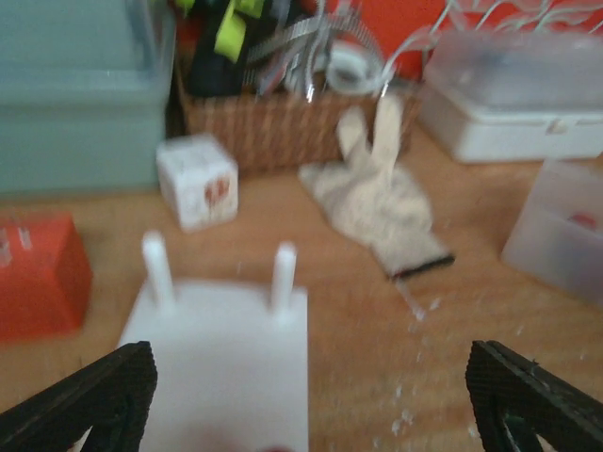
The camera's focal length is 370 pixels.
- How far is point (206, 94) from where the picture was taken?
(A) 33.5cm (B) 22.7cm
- (A)
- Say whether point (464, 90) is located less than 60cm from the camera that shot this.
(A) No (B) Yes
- (B)
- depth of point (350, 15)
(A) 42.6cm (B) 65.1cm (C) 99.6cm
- (A)
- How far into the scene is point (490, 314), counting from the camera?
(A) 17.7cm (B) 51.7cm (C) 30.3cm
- (C)
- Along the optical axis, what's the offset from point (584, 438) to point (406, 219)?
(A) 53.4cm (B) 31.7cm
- (B)
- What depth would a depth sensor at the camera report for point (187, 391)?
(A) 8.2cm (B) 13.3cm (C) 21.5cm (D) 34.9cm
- (C)
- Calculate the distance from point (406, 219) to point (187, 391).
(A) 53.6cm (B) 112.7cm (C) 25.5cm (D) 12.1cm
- (C)
